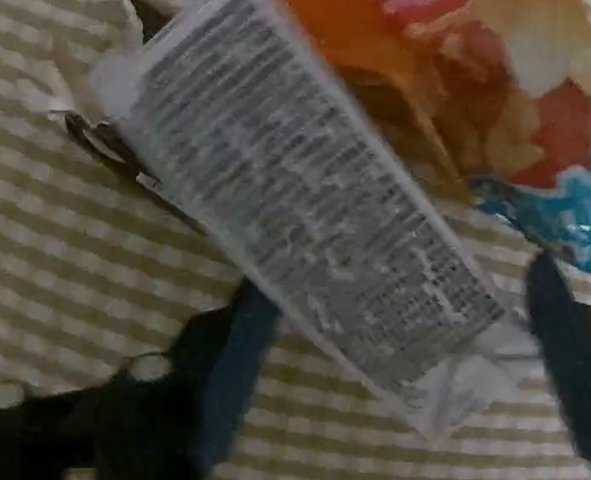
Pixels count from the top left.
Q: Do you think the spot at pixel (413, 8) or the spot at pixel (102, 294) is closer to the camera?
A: The spot at pixel (413, 8)
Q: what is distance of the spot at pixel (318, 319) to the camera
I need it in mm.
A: 111 millimeters
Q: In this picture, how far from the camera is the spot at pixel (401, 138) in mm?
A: 143 millimeters
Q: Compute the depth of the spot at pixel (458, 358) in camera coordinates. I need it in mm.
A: 114 millimeters
